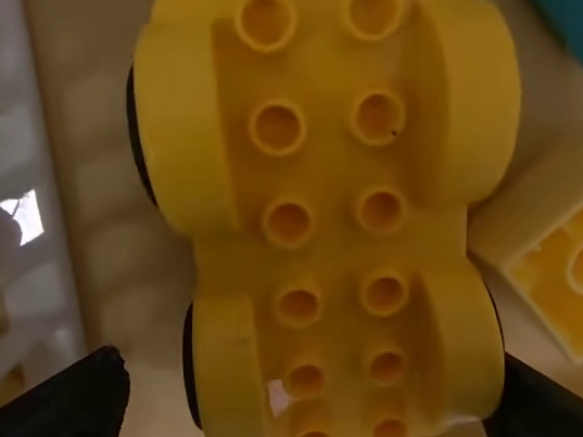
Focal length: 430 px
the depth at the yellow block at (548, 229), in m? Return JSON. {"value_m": 0.081}
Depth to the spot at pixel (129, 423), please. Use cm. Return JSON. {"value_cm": 10.9}
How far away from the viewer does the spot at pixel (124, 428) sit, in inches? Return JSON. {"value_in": 4.3}
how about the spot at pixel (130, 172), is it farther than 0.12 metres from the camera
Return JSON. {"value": false}
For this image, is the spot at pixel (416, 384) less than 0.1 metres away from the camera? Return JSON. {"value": true}
